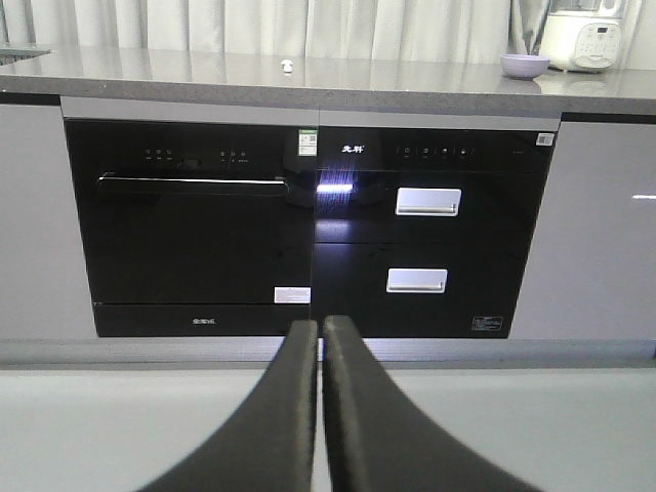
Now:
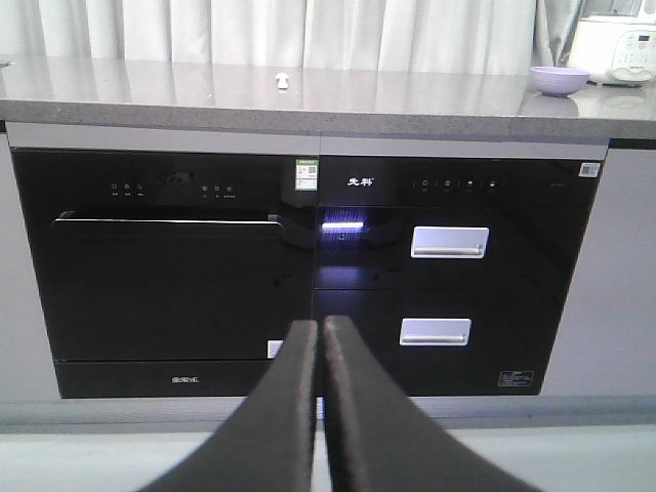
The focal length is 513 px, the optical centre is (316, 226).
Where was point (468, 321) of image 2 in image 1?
[445, 271]
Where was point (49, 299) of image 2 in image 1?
[91, 248]
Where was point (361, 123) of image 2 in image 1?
[352, 98]
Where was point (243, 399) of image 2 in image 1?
[253, 340]
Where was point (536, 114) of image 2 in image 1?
[500, 92]
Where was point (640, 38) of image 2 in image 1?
[598, 30]
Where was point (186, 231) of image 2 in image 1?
[206, 189]
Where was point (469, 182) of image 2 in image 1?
[444, 150]
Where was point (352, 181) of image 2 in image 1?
[345, 149]
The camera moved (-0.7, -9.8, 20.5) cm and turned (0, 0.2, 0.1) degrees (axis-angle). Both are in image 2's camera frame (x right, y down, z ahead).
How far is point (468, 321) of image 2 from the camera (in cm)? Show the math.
Match in image 1: (445, 271)
Lens distortion: small
With the camera's turn undone = (445, 271) rotated by (0, -0.2, -0.1) degrees = (443, 271)
Disparity in y = 271 - 321 = -50 px
Pixels from centre = 271 - 226 = 45 px
Depth = (focal length * move down - pixels from centre * move ahead) / disparity = (513 * (-9.8) - 45 * 20.5) / (-50) = (-5027.4 - 922.5) / (-50) = -5949.9 / (-50) = 119.0 cm
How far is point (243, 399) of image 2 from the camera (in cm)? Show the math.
Match in image 1: (253, 340)
Lens distortion: small
With the camera's turn undone = (253, 340) rotated by (0, -0.2, -0.1) degrees = (251, 340)
Disparity in y = 340 - 399 = -59 px
Pixels from centre = 340 - 226 = 114 px
Depth = (focal length * move down - pixels from centre * move ahead) / disparity = (513 * (-9.8) - 114 * 20.5) / (-59) = (-5027.4 - 2337) / (-59) = -7364.4 / (-59) = 124.8 cm
